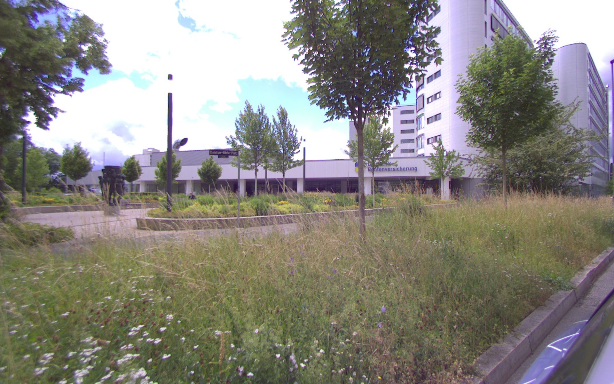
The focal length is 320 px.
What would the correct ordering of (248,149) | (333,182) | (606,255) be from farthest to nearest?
(333,182), (248,149), (606,255)

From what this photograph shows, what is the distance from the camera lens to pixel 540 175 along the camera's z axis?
18.0 m

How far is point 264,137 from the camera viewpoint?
19.4 metres

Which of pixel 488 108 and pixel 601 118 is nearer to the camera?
pixel 488 108

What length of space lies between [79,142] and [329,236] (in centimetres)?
3398

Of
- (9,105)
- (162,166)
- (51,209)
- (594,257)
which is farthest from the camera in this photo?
(162,166)

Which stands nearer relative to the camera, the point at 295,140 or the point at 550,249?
the point at 550,249

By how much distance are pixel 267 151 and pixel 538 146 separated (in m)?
15.4

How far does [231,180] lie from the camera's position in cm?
5644

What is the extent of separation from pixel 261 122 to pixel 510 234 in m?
16.4

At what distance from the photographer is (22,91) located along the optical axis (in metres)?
10.5

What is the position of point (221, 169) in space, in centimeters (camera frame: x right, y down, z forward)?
(-1279, -281, 4989)

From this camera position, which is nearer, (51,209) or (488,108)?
(488,108)

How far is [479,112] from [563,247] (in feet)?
24.0

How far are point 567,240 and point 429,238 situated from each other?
2.66 meters

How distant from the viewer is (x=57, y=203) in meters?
24.7

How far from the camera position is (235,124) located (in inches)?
846

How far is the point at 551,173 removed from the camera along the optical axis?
16.4 metres

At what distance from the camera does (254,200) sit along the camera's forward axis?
53.9 ft

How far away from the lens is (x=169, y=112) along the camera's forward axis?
44.5 feet

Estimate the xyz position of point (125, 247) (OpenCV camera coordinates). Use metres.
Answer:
(-4.53, 1.46, 8.11)

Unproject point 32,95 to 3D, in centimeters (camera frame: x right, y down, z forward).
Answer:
(-933, -307, 1094)

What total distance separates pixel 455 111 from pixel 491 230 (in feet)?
22.7
